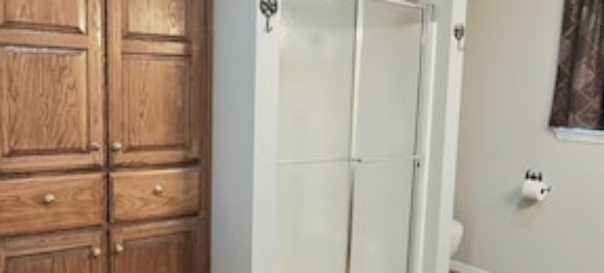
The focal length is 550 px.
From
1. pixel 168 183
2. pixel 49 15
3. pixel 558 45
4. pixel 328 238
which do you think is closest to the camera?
pixel 49 15

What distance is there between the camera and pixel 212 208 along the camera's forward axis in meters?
2.59

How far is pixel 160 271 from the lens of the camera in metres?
2.49

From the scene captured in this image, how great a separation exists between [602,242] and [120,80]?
9.58 ft

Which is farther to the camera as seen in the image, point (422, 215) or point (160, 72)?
point (422, 215)

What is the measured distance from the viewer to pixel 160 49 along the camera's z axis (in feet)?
7.84

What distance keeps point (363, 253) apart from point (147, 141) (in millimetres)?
1416

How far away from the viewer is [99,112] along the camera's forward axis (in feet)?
7.38

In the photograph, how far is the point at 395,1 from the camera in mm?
3038

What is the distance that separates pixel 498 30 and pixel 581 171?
43.0 inches

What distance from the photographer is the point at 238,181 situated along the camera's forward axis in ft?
7.91

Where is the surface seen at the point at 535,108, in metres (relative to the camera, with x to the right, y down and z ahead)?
(1.52, -0.18, 3.67)

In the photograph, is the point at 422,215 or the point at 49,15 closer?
the point at 49,15

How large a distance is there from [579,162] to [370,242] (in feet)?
4.68

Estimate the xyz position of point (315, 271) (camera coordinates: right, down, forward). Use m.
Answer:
(0.07, 0.73, 2.93)

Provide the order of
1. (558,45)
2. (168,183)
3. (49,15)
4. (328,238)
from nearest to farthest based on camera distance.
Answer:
(49,15) → (168,183) → (328,238) → (558,45)

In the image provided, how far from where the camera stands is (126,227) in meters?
2.37

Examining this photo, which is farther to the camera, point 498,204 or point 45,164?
point 498,204

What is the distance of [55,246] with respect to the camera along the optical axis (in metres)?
2.20

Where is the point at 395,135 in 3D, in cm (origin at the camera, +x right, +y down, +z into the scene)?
(53, 0, 317)

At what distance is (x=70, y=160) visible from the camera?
2205 millimetres

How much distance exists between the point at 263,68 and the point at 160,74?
471mm

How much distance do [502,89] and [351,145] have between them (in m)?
1.45
